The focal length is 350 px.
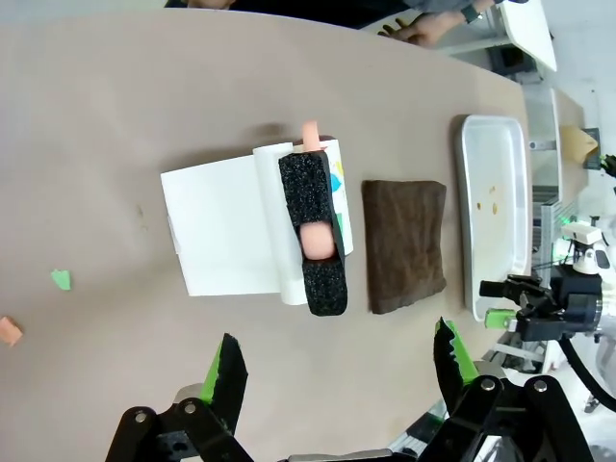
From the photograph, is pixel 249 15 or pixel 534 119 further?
pixel 534 119

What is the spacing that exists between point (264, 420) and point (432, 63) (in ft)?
1.75

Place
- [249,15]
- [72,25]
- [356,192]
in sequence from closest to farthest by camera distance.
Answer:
[72,25], [249,15], [356,192]

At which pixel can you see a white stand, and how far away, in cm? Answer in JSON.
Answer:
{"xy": [222, 232], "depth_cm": 24.9}

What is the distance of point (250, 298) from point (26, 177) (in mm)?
219

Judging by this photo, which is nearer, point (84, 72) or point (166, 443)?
point (166, 443)

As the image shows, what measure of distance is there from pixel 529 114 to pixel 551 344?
2.57 m

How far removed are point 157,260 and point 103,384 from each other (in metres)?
0.12

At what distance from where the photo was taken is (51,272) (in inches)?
8.03

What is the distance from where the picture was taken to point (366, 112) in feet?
1.24

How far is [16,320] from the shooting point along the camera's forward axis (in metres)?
0.19

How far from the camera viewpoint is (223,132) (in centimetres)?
27.9

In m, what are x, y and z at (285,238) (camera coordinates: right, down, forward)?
(-0.019, -0.007, 0.224)

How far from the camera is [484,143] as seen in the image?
580mm

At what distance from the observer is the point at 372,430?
0.46 m

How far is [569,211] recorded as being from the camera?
1.95 m

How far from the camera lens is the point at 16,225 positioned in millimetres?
183

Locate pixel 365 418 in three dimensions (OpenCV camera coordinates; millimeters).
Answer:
(70, 237, 446)

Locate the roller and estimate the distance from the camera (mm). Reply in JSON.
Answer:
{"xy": [313, 236], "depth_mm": 162}
